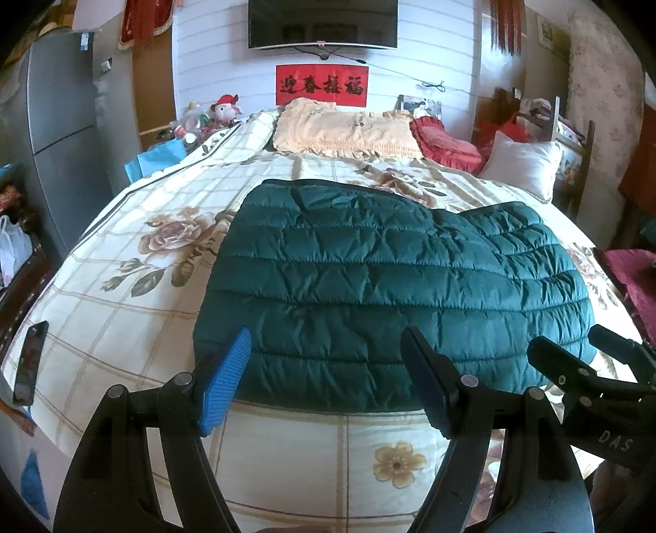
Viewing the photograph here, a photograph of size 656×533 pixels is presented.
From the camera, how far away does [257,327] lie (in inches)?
7.14

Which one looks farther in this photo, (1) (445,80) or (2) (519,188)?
(1) (445,80)

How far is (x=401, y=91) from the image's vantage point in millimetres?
1064

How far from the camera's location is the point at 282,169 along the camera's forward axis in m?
0.68

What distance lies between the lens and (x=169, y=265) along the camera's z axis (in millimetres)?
345

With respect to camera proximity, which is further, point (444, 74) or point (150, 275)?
point (444, 74)

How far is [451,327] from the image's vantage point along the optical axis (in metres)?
0.17

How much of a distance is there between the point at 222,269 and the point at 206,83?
1438mm

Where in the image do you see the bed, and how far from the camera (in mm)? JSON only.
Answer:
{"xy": [123, 254], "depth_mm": 365}

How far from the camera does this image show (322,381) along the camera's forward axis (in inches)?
6.59

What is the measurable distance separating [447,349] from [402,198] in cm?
20.1

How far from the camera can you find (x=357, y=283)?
198 millimetres

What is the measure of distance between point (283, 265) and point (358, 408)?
0.439 ft

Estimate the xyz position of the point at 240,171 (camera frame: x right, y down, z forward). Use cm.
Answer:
(-24.7, -28.3, 67.6)

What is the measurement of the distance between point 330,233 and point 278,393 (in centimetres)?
14.5

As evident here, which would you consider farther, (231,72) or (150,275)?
(231,72)

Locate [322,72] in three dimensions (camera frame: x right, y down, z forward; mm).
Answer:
(-8, -1026, 1035)

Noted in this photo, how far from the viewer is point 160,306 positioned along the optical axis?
280 millimetres
